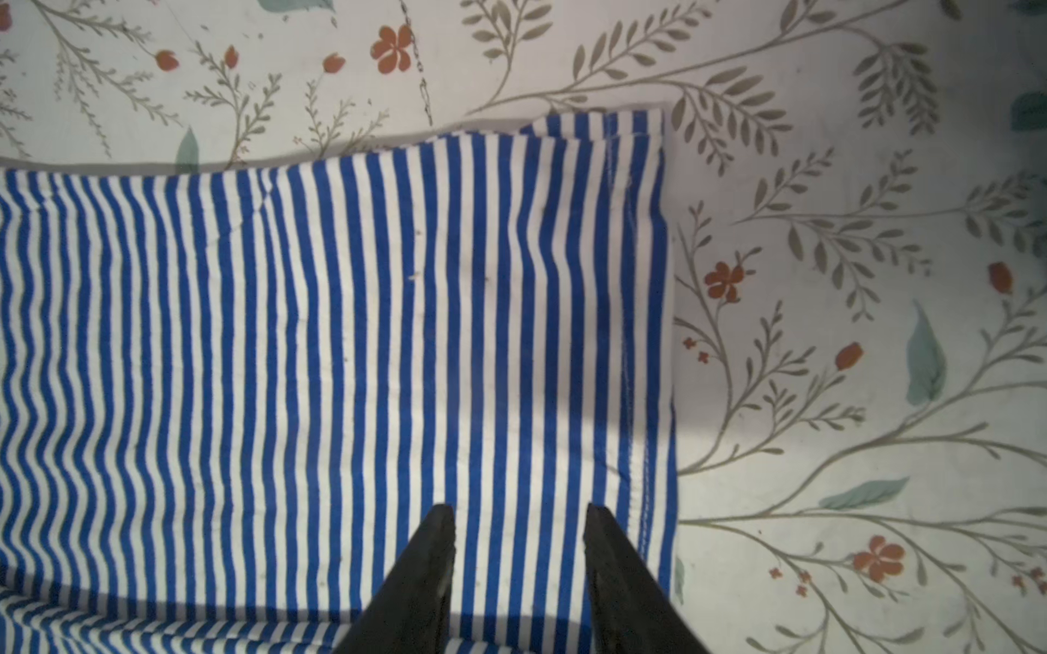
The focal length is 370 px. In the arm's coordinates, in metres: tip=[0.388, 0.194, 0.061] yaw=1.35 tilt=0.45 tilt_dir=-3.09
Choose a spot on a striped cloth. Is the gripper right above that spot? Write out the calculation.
Striped cloth: pixel (303, 350)
Going straight down, the gripper lands at: (531, 456)
Error right in the image ~ -0.090 m
Error up in the image ~ 0.037 m
Image right, in the arm's axes = (cos(yaw), sin(yaw)) = (cos(1.35), sin(1.35)) = (0.219, 0.976)
Image up, in the arm's axes = (-sin(yaw), cos(yaw)) = (-0.976, 0.219)
Move = error right * image right + error up * image up = -0.090 * (0.219, 0.976) + 0.037 * (-0.976, 0.219) = (-0.056, -0.080) m
Goal = tip + move = (0.388, 0.194) + (-0.056, -0.080) = (0.332, 0.114) m
Distance to move = sqrt((-0.056)**2 + (-0.080)**2) = 0.098 m
Lined up (within 0.02 m)? 0.098 >= 0.02, so no
